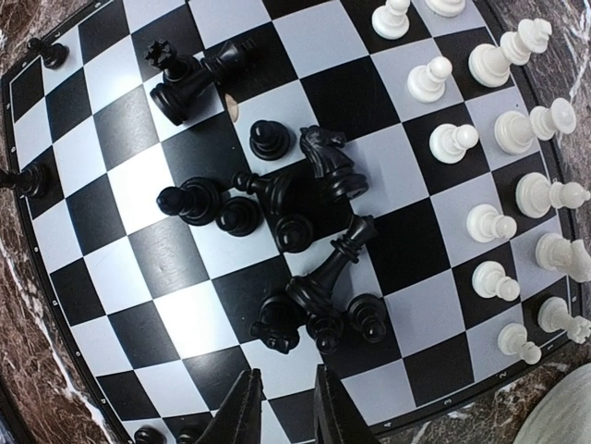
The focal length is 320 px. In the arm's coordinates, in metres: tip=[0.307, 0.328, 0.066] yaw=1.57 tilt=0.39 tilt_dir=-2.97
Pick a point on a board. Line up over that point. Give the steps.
Board: pixel (154, 296)
Going straight down, the gripper lands at: (294, 340)
Offset right in the image: about -0.063 m
Offset up in the image: about 0.017 m
Image right, in the arm's axes = (cos(yaw), sin(yaw)) = (cos(1.57), sin(1.57)) = (0.001, 1.000)
Image up, in the arm's axes = (-sin(yaw), cos(yaw)) = (-1.000, 0.001)
Move = offset right * image right + offset up * image up = -0.063 * (0.001, 1.000) + 0.017 * (-1.000, 0.001) = (-0.017, -0.063) m
New position = tip + move = (0.307, 0.328) + (-0.017, -0.063) = (0.290, 0.265) m
Distance to move = sqrt((-0.017)^2 + (-0.063)^2) = 0.065 m
Lined up already (within 0.02 m)? 0.065 >= 0.02, so no
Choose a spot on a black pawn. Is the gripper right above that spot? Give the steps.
Black pawn: pixel (238, 217)
Going straight down, the gripper lands at: (294, 340)
Offset right in the image: about -0.020 m
Offset up in the image: about 0.053 m
Image right, in the arm's axes = (cos(yaw), sin(yaw)) = (cos(1.57), sin(1.57)) = (0.001, 1.000)
Image up, in the arm's axes = (-sin(yaw), cos(yaw)) = (-1.000, 0.001)
Move = offset right * image right + offset up * image up = -0.020 * (0.001, 1.000) + 0.053 * (-1.000, 0.001) = (-0.053, -0.020) m
New position = tip + move = (0.307, 0.328) + (-0.053, -0.020) = (0.254, 0.308) m
Distance to move = sqrt((-0.053)^2 + (-0.020)^2) = 0.057 m
Lined up (within 0.02 m)? 0.057 >= 0.02, so no
